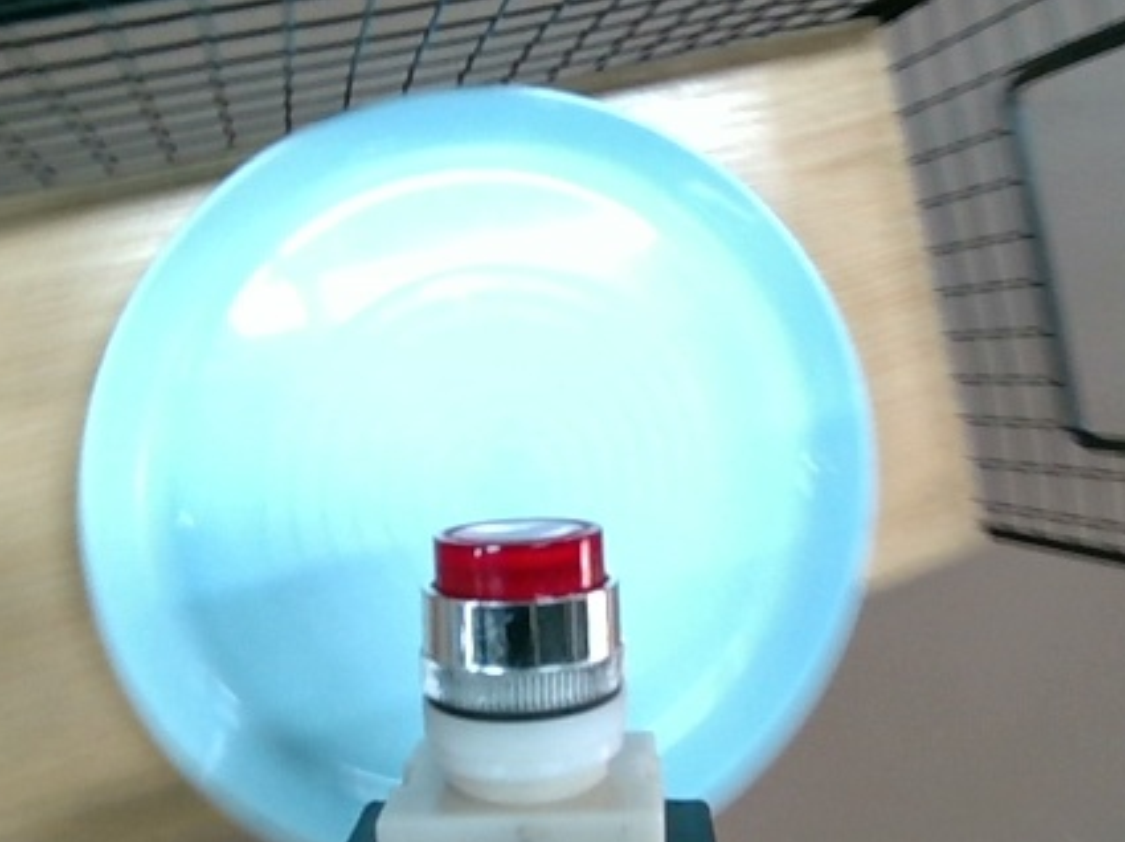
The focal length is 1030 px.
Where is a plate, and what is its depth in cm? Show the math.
Position in the image: (303, 411)
Edges: (78, 520), (870, 407)
Apparent size = sqrt((870 - 78)**2 + (520 - 407)**2) = 800 px
Actual size ~ 18.6 cm
Distance = focal length * actual size / apparent size = 1030 * 18.6 / 800 = 23.9 cm
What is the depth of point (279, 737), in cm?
23.2
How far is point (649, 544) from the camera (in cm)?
25.9
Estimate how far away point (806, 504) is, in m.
0.270
